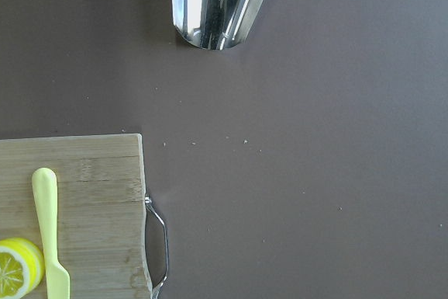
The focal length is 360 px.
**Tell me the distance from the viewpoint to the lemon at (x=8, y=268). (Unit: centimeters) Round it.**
I'd estimate 34cm.

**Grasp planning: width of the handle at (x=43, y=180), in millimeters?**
Somewhere near 18mm.

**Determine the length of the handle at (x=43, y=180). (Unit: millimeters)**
It's 93mm long.

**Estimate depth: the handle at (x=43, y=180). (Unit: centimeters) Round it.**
It's roughly 34cm from the lens.

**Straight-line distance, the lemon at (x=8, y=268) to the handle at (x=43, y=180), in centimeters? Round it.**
Around 9cm, point to point.

